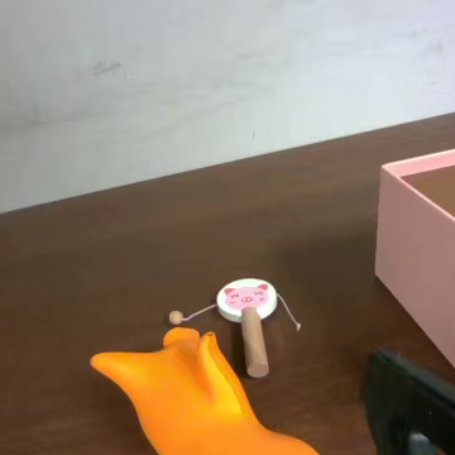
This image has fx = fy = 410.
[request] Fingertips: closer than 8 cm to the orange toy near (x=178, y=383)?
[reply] No.
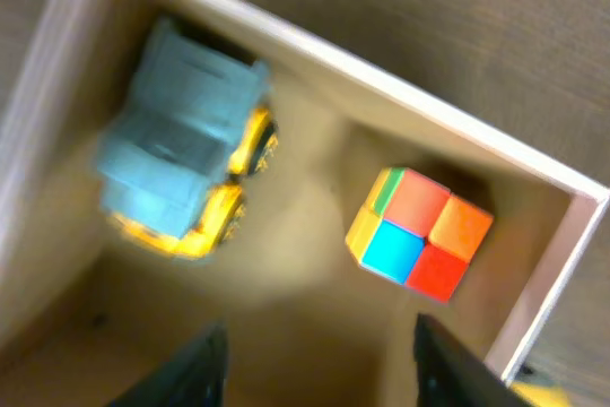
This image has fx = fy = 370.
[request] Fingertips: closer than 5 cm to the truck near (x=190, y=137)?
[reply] No.
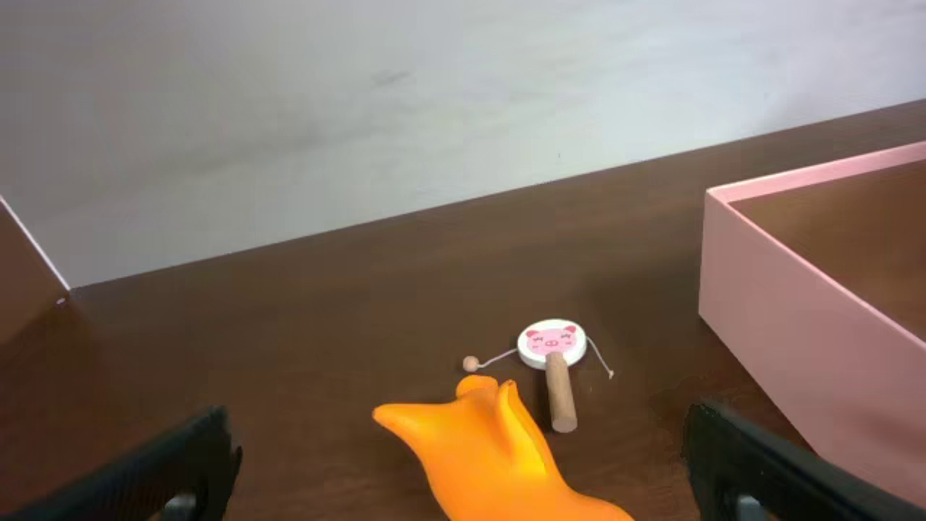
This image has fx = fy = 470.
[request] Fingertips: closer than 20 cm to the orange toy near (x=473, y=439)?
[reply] Yes.
